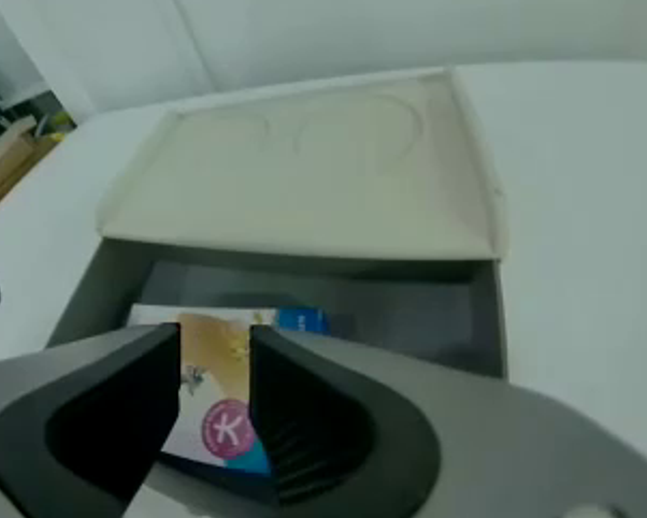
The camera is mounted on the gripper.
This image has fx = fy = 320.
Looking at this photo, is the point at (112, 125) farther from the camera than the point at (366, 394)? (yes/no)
yes
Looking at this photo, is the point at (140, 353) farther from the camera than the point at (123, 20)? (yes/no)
no
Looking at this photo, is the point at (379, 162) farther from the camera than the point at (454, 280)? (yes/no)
no
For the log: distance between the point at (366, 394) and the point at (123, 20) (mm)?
The real-world distance between the point at (366, 394) and the point at (123, 20) is approximately 605 mm.
